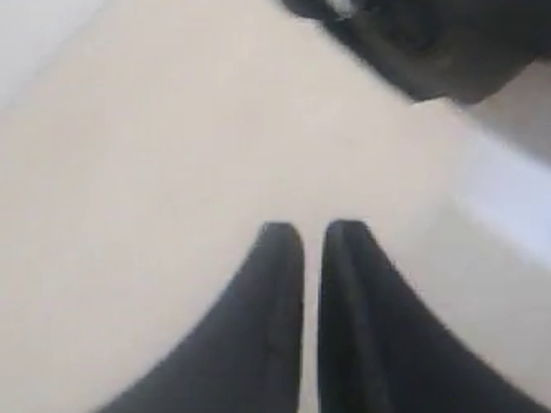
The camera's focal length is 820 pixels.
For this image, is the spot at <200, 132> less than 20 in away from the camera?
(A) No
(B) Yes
(A) No
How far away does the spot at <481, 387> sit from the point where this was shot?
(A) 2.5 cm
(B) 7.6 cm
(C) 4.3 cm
(B) 7.6 cm
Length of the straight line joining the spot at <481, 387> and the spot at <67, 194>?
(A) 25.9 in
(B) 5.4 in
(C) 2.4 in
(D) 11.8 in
(A) 25.9 in
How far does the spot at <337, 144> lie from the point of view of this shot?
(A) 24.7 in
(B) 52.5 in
(A) 24.7 in
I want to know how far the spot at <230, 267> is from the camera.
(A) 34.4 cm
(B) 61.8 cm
(B) 61.8 cm
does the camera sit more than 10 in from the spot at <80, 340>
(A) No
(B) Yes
(B) Yes
